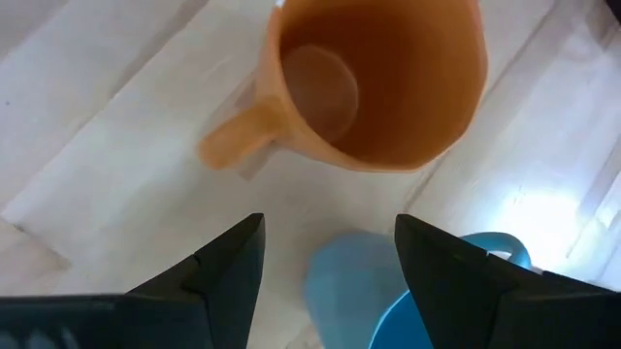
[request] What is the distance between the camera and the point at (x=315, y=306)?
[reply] 0.177 m
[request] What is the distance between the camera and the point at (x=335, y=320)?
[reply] 0.145 m
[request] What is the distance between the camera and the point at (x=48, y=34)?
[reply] 0.159 m
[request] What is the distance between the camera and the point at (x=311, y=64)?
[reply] 0.198 m
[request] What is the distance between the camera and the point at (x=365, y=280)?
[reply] 0.141 m
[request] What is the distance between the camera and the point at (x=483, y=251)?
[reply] 0.078 m
